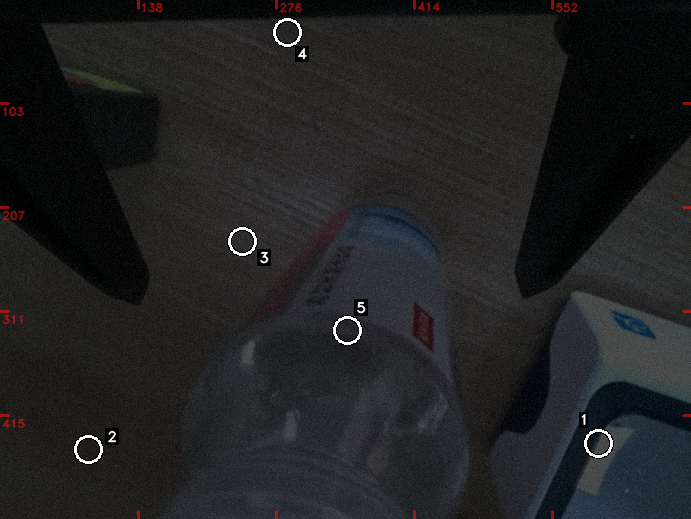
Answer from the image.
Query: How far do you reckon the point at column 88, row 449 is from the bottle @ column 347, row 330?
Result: That's roughly 0.294 meters.
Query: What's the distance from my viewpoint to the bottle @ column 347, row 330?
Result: It's about 0.094 meters away.
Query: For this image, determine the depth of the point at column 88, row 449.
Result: The depth is 0.311 meters.
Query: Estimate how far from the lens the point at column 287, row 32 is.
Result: It's roughly 0.217 meters from the lens.
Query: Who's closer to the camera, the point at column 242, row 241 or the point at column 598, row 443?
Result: It looks like the point at column 598, row 443 is nearer.
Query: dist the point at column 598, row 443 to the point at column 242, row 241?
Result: About 0.193 meters apart.
